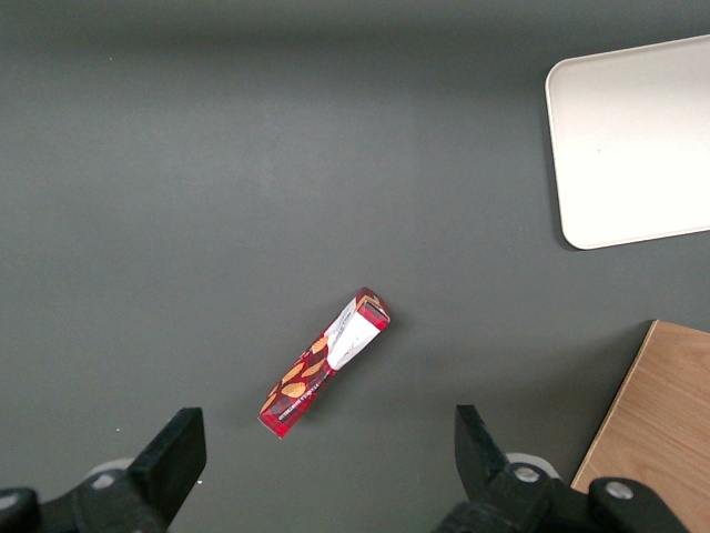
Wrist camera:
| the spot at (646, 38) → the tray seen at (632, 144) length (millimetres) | 145 |
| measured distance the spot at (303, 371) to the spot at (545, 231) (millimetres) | 398 |
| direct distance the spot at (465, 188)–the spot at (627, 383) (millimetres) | 371 |
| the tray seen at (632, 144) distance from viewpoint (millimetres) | 606 |
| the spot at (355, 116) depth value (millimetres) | 613 |
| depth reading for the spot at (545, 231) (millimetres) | 621 |
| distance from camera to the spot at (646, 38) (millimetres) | 595 |
